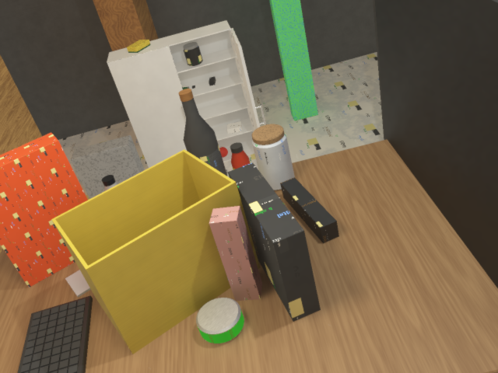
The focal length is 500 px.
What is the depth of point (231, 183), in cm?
92.2
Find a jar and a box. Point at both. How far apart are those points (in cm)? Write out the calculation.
Jar: pixel (272, 155), depth ≈ 119.2 cm
Box: pixel (236, 252), depth ≈ 90.5 cm
Gap across the image ≈ 21.0 cm
Depth gap = 119.2 - 90.5 = 28.7 cm
Distance = √(gap across the image² + depth gap²) = √(21.0² + 28.7²) = 35.6 cm
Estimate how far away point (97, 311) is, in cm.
104.1
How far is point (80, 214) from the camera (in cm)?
98.0
